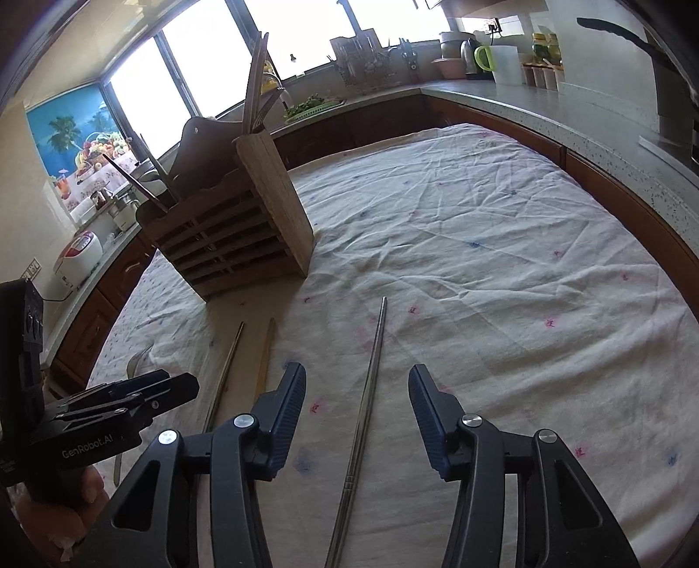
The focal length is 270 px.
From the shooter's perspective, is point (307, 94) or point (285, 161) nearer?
point (285, 161)

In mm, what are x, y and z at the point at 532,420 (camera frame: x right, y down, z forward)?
(90, 61, 105)

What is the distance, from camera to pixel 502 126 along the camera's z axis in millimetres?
391

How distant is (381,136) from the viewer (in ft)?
3.406

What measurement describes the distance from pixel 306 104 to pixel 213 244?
1.251m

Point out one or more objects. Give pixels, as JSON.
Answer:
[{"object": "rice cooker", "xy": [76, 259]}]

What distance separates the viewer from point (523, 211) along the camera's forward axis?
206mm

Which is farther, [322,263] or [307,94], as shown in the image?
[307,94]

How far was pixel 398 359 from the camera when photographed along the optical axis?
0.158 m

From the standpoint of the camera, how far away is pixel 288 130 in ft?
3.305

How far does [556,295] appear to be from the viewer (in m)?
0.142

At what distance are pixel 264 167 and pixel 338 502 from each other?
237 millimetres

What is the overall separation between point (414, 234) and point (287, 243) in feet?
0.369

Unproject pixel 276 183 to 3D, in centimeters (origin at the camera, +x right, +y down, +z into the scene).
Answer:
(-6.9, -10.2, 21.2)

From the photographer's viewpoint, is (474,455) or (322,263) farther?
(322,263)

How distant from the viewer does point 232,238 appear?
0.218 meters

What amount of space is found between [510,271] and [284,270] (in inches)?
7.56

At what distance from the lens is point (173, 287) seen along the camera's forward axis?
34.8cm
